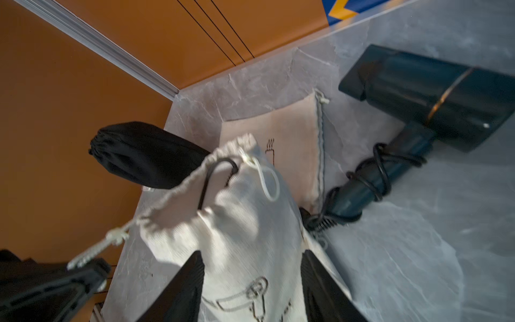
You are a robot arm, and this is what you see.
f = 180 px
Prompt: Would telling the robot to swing its gripper rightward in the camera frame send it toward it or away from it, with respect to the black hair dryer near (453,102)?
Response: toward it

Prompt: With pixel columns counted from the left edge, is the bulging black cloth drawstring bag near (140,152)'s column minus the centre column negative or positive?
Response: negative

